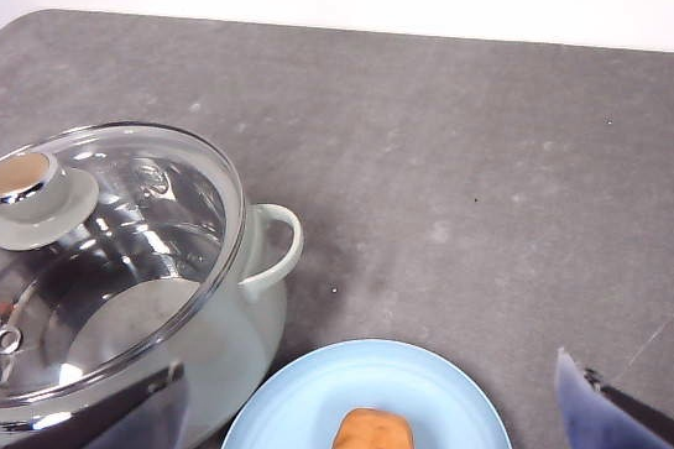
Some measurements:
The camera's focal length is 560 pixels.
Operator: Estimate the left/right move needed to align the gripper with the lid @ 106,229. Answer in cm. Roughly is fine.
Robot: From here, 22cm to the left.
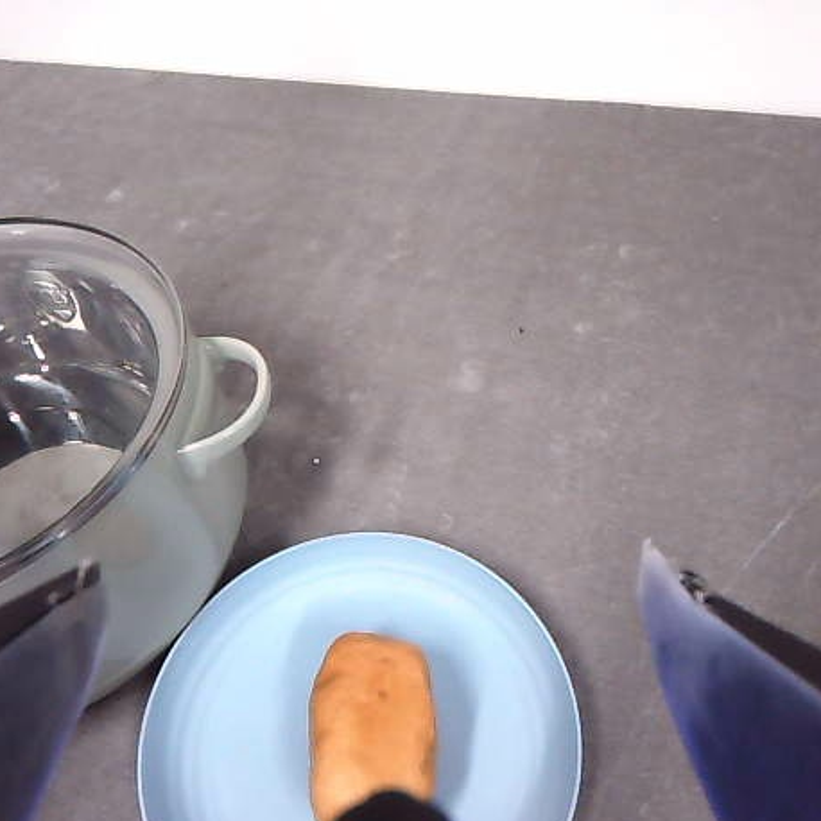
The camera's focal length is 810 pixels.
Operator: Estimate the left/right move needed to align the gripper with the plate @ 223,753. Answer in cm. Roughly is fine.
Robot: From here, 7cm to the left.
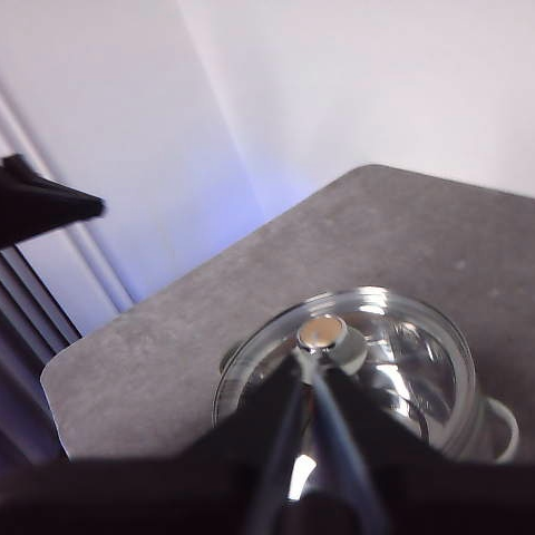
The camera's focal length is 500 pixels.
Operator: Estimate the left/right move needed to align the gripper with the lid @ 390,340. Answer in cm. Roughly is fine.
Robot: From here, 9cm to the right.
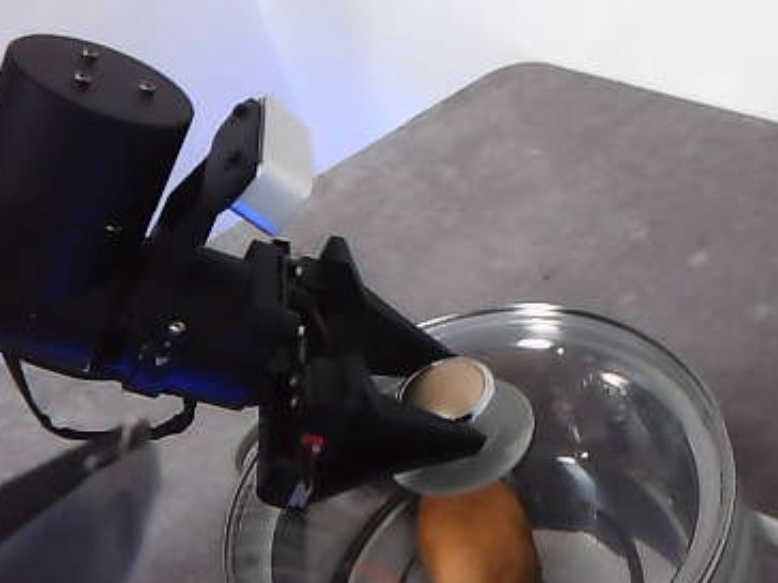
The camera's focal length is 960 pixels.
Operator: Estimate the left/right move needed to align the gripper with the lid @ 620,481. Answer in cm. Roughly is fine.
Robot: From here, 7cm to the right.
